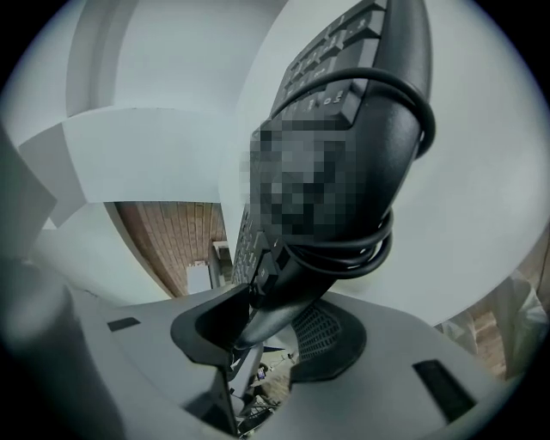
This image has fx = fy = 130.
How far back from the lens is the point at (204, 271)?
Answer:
132 centimeters, roughly.
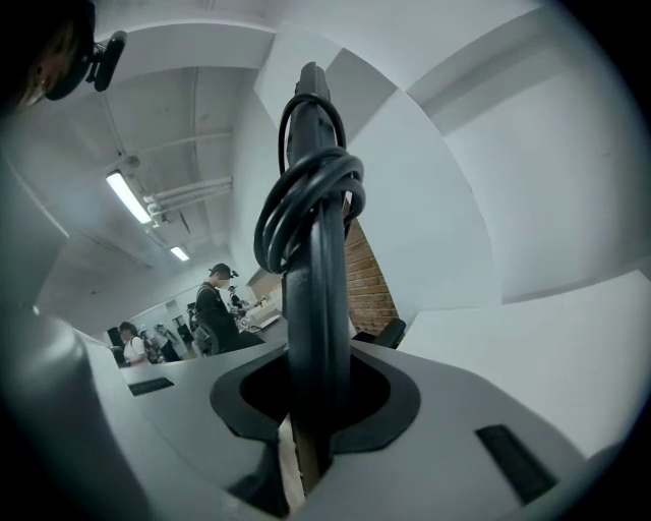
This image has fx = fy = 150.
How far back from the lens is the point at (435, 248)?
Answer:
43 centimeters, roughly.
